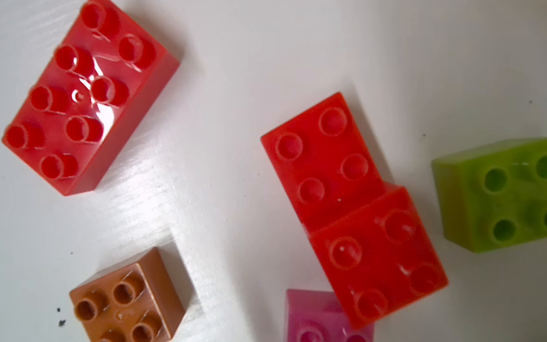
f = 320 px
From the camera, how far is the surface at [318, 119]? A rough figure will do.
Answer: In this image, the depth of the surface at [318, 119] is roughly 0.11 metres.
From the camera, how far is the surface at [236, 46]? A rough figure will do.
Answer: In this image, the depth of the surface at [236, 46] is roughly 0.13 metres.
From the camera, how far is the surface at [490, 145]? A rough figure will do.
Answer: In this image, the depth of the surface at [490, 145] is roughly 0.13 metres.
From the camera, how far is the surface at [463, 325]? A rough figure will do.
Answer: In this image, the depth of the surface at [463, 325] is roughly 0.14 metres.
From the camera, how far is the surface at [399, 297]? A rough figure will do.
Answer: In this image, the depth of the surface at [399, 297] is roughly 0.10 metres.
From the camera, how far is the surface at [269, 33]? A rough figure will do.
Answer: In this image, the depth of the surface at [269, 33] is roughly 0.13 metres.
If you stretched a string from the surface at [399, 297] straight to the surface at [236, 46], how long would it be? A rough figure will do.
Answer: The surface at [399, 297] and the surface at [236, 46] are 0.10 metres apart.
Depth of the surface at [255, 316] from the viewer? A rough figure will do.
Answer: From the lens, the surface at [255, 316] is about 0.14 metres away.
